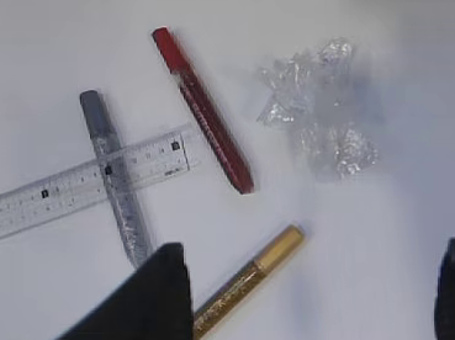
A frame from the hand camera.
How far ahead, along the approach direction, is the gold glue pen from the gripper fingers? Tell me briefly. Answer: 21.1cm forward.
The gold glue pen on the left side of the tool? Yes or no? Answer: yes
